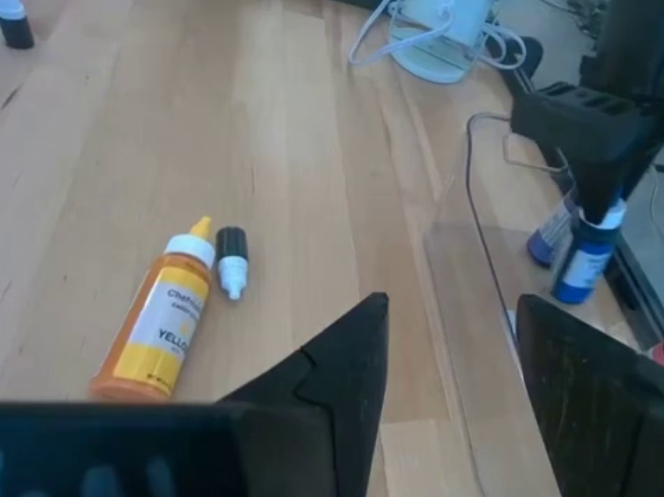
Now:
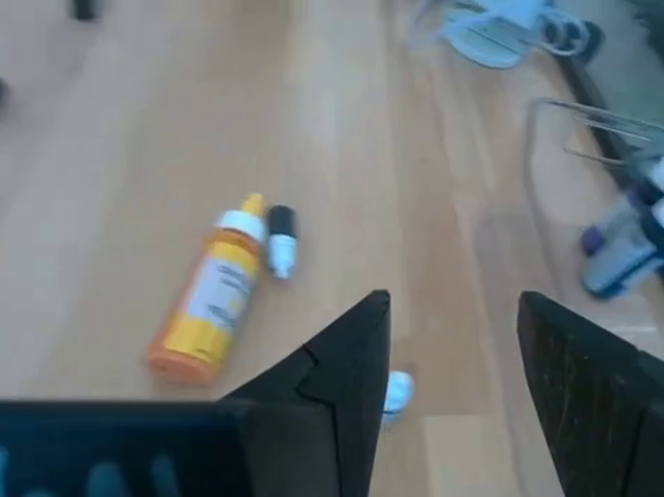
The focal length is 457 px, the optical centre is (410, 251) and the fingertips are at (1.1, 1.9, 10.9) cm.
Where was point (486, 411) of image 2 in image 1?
[442, 416]
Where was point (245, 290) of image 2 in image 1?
[195, 313]
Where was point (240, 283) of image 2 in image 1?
[190, 306]
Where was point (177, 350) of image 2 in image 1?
[124, 377]
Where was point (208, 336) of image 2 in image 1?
[156, 361]
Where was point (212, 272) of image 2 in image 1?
[162, 296]
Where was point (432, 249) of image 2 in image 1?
[383, 261]
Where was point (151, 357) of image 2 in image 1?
[97, 386]
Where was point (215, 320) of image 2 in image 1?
[165, 345]
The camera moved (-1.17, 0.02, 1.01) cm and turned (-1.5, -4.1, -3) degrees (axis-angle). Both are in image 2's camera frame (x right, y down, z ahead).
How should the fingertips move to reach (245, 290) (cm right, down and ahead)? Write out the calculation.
In image 1: (195, 313)
Lens distortion: small, but there's too little parallax to triangulate reliably
Depth: about 24.5 cm
Right of the camera = (x - centre x) * depth / focal length = (245 - 410) * 24.5 / 457 = -8.8 cm
Down from the camera = (y - centre y) * depth / focal length = (290 - 251) * 24.5 / 457 = 2.1 cm
From the fingertips = (right, down, depth) - fingertips = (-8.8, 2.1, 24.5) - (1.1, 1.9, 10.9) = (-9.9, 0.2, 13.6) cm
Would the fingertips close on that exact spot? no
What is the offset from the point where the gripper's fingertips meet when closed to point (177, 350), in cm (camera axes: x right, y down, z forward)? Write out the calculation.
In image 1: (124, 377)
Lens distortion: small, but there's too little parallax to triangulate reliably
Depth: about 20.7 cm
Right of the camera = (x - centre x) * depth / focal length = (177 - 410) * 20.7 / 457 = -10.6 cm
Down from the camera = (y - centre y) * depth / focal length = (350 - 251) * 20.7 / 457 = 4.5 cm
From the fingertips = (right, down, depth) - fingertips = (-10.6, 4.5, 20.7) - (1.1, 1.9, 10.9) = (-11.7, 2.6, 9.8) cm
Would the fingertips close on that exact spot? no
